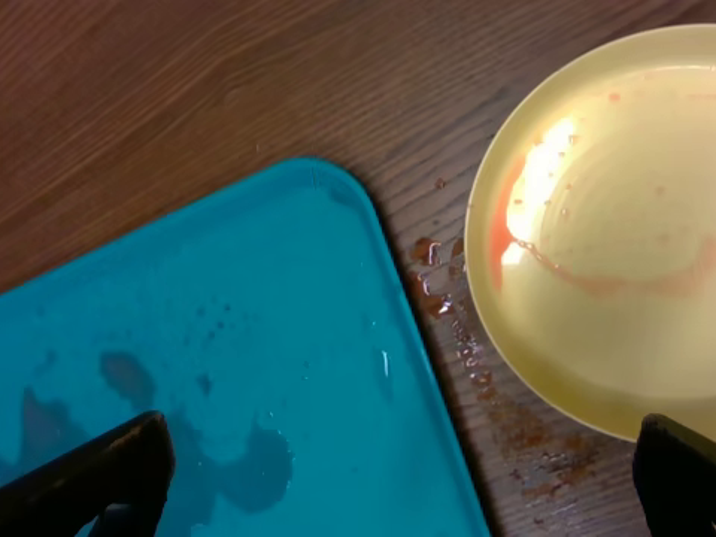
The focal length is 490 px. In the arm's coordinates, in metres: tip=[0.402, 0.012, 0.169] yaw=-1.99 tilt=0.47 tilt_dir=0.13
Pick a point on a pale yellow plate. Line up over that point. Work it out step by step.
Pale yellow plate: pixel (689, 224)
Going straight down, the gripper lands at: (479, 328)
Error right in the image ≈ 0.096 m
Error up in the image ≈ 0.052 m
Image right, in the arm's axes = (cos(yaw), sin(yaw)) = (cos(-1.99), sin(-1.99)) = (-0.407, -0.913)
Image up, in the arm's axes = (-sin(yaw), cos(yaw)) = (0.913, -0.407)
Move = error right · image right + error up · image up = 0.096 · (-0.407, -0.913) + 0.052 · (0.913, -0.407) = (0.008, -0.109) m
Target = tip + move = (0.402, 0.012) + (0.008, -0.109) = (0.410, -0.097) m
Length of the move = √(0.008² + (-0.109)²) = 0.109 m
Lined up before the move (within 0.02 m)? 0.109 ≥ 0.02, so no
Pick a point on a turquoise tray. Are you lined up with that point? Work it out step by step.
Turquoise tray: pixel (154, 343)
Going straight down, the gripper lands at: (479, 328)
Error right in the image ≈ -0.221 m
Error up in the image ≈ -0.026 m
Image right, in the arm's axes = (cos(yaw), sin(yaw)) = (cos(-1.99), sin(-1.99)) = (-0.407, -0.913)
Image up, in the arm's axes = (-sin(yaw), cos(yaw)) = (0.913, -0.407)
Move = error right · image right + error up · image up = -0.221 · (-0.407, -0.913) + (-0.026) · (0.913, -0.407) = (0.066, 0.212) m
Target = tip + move = (0.402, 0.012) + (0.066, 0.212) = (0.468, 0.224) m
Length of the move = √(0.066² + 0.212²) = 0.222 m
Lined up (within 0.02 m)? 0.222 ≥ 0.02, so no
